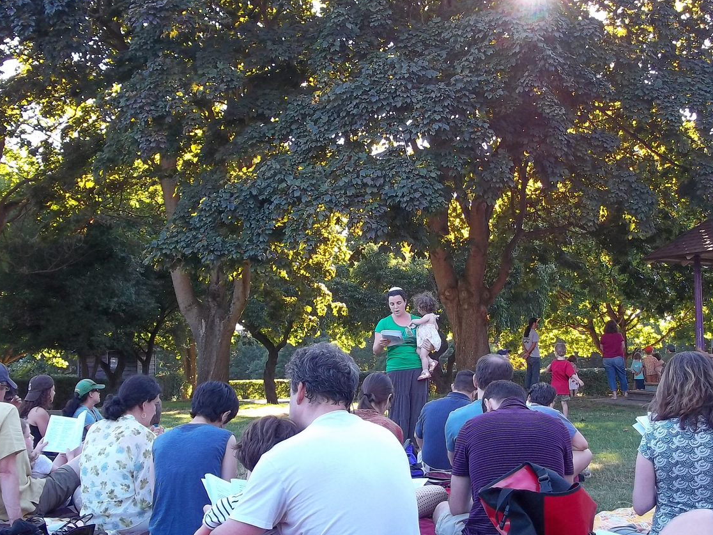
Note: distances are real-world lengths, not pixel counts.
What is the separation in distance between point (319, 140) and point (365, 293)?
19.8 metres

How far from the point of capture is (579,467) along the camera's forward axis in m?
7.29

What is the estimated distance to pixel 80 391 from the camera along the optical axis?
939 centimetres

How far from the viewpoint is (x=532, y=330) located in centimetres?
1700

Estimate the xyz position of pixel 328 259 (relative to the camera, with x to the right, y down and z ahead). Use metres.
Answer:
(-0.80, -0.22, 24.49)

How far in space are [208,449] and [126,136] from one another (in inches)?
496

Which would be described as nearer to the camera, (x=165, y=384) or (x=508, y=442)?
(x=508, y=442)

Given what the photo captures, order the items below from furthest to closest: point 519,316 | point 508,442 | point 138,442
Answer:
point 519,316 → point 138,442 → point 508,442

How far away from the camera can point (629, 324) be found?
1590 inches

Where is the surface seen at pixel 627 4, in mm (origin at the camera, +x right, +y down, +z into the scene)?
(5509, -5335, 16934)

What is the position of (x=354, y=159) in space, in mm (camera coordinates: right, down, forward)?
(-37, -1937, 15161)

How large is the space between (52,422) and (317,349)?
5358 millimetres

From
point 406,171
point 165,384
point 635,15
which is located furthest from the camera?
point 165,384

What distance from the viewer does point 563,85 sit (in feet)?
52.4

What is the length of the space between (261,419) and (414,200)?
9.89 metres

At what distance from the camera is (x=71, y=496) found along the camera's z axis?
7.78 metres

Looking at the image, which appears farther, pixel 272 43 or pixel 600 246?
pixel 600 246

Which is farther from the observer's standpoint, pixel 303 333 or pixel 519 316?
pixel 303 333

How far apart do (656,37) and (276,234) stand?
9261mm

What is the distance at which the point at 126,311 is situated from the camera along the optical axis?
3144cm

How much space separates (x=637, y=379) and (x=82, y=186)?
56.7 ft

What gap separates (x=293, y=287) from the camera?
29.5 metres

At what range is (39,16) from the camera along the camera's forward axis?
56.7 ft
